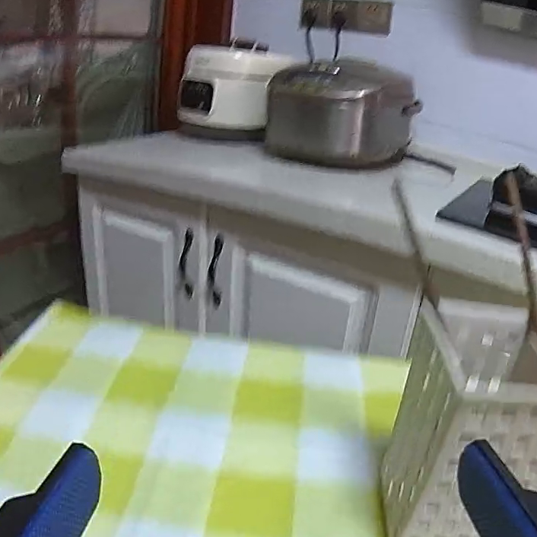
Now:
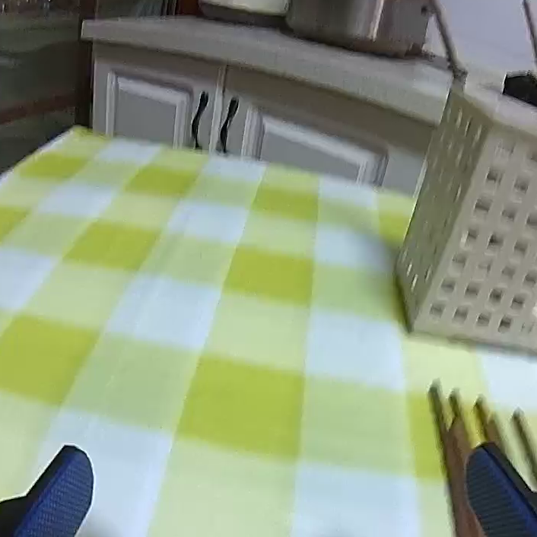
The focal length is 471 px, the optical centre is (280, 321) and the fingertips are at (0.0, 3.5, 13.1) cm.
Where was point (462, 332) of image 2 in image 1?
out of view
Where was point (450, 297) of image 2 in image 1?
[434, 516]
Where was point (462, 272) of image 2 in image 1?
[446, 495]
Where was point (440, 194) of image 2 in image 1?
[420, 418]
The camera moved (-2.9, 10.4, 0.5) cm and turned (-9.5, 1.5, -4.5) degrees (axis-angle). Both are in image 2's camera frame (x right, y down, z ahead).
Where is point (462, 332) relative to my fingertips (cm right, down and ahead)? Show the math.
Same point in image 1: out of view, so can't triangulate
Depth by eye: about 28.8 cm
Right of the camera: about 11.7 cm
Down from the camera: about 0.7 cm
Offset = (right, down, depth) - fingertips = (11.7, 0.7, 28.8) - (0.0, 3.5, 13.1) = (11.7, -2.8, 15.7) cm
Is that point where the fingertips would close? no
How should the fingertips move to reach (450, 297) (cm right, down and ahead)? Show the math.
Same point in image 1: (434, 516)
Lens distortion: too large to triangulate
Depth by eye: about 27.1 cm
Right of the camera: about 10.3 cm
Down from the camera: about -1.5 cm
Offset = (right, down, depth) - fingertips = (10.3, -1.5, 27.1) - (0.0, 3.5, 13.1) = (10.3, -5.0, 14.0) cm
Is that point where the fingertips would close? no
